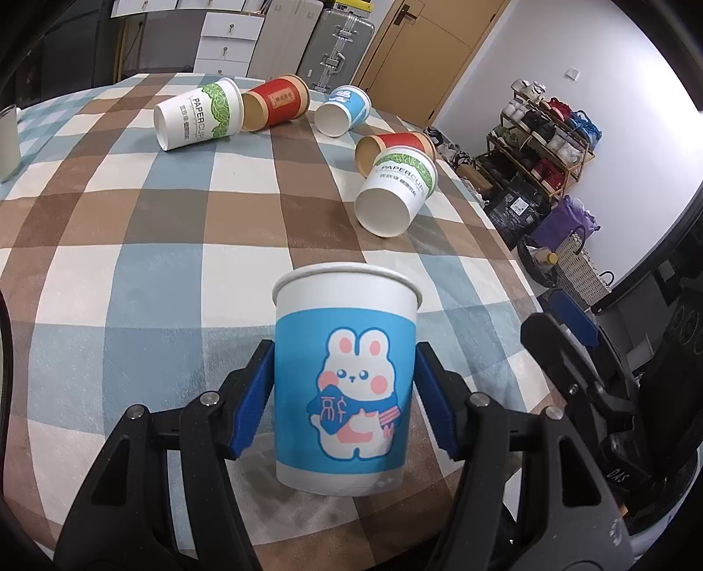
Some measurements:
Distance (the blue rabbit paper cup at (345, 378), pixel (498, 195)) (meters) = 1.903
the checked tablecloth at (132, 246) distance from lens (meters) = 0.164
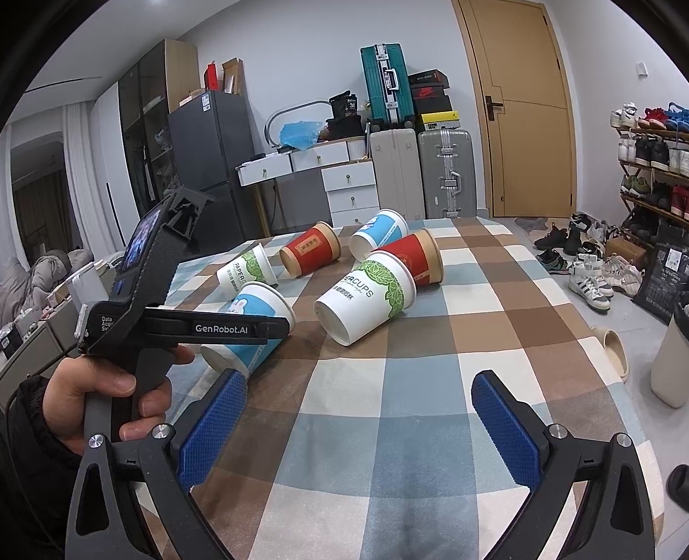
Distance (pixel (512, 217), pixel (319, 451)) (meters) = 2.656
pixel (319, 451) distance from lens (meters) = 0.172
